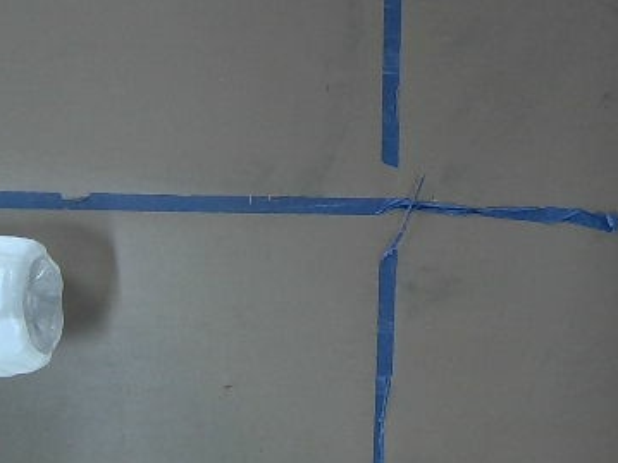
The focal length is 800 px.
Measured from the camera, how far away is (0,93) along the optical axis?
47.8 centimetres

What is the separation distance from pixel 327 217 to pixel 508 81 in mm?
132

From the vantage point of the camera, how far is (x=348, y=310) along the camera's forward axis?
47.9 cm

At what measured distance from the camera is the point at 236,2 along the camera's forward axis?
0.464 meters

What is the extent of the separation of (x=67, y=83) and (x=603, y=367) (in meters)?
0.358

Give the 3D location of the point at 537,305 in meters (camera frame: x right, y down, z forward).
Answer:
(0.137, 0.044, 0.471)

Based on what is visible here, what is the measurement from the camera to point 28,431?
499 millimetres

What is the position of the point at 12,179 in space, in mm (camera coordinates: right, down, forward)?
(-172, -30, 483)

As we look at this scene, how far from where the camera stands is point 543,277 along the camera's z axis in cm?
46.9

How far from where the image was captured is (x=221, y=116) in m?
0.471

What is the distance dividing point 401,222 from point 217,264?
0.367ft

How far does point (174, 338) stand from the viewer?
1.597 ft

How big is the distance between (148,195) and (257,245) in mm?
69

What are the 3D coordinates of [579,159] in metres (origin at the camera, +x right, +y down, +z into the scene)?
(0.159, -0.043, 0.461)

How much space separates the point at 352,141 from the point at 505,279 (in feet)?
0.402

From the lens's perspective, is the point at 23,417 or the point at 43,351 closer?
the point at 43,351

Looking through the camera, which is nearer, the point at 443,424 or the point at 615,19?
the point at 615,19

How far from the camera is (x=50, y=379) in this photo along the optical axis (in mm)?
495

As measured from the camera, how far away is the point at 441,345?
477 mm

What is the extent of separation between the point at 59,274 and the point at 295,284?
0.136 m

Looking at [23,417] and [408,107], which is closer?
[408,107]
